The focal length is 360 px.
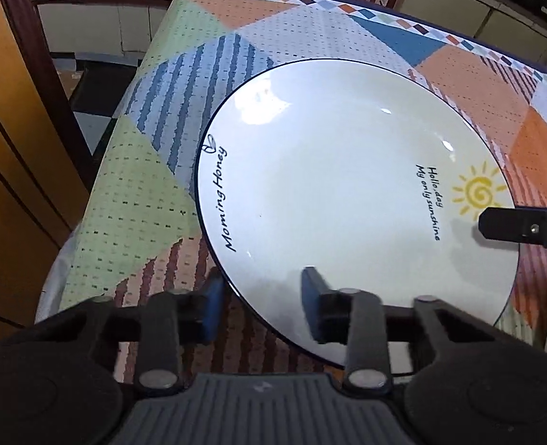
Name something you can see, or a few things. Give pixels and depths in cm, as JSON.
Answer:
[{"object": "patchwork tablecloth", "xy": [160, 193], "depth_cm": 20.0}, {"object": "counter", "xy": [496, 11], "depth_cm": 89.9}, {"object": "white plate", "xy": [343, 193], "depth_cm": 21.6}]

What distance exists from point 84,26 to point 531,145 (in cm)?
136.6

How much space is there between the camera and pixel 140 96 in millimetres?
229

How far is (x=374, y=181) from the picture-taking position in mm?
224

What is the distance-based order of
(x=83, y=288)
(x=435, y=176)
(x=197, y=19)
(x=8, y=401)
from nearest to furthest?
1. (x=8, y=401)
2. (x=83, y=288)
3. (x=435, y=176)
4. (x=197, y=19)

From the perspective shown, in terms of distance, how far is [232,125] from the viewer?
196 mm

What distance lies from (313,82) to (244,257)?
0.418 ft

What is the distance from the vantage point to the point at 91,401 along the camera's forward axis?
0.051 m

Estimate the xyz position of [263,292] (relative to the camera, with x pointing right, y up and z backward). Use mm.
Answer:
(-4, -32, -161)

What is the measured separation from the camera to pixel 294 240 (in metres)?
0.195

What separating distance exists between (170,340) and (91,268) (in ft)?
0.398

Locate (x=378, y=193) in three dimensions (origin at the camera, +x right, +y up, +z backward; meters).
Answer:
(0.067, 0.018, -0.220)

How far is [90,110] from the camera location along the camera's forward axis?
112.8 cm

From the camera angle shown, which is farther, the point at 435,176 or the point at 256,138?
the point at 435,176

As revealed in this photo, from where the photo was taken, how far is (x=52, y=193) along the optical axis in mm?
373

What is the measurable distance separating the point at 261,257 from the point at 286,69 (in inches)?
4.77

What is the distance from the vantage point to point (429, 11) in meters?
0.957

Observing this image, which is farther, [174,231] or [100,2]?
[100,2]
